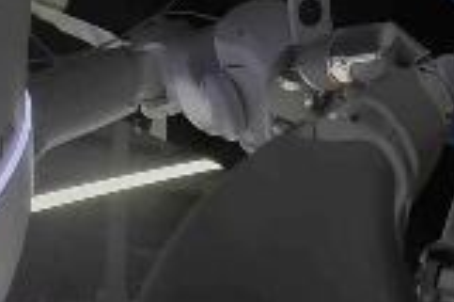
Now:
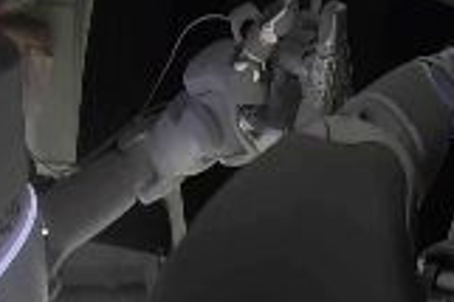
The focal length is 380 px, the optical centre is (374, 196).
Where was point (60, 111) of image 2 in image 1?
out of view
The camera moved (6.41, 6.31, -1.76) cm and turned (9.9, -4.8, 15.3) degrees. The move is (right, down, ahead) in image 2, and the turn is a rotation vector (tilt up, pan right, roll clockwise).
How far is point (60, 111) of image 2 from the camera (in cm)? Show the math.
Match in image 1: out of view, so can't triangulate
Estimated depth ≈ 131.7 cm
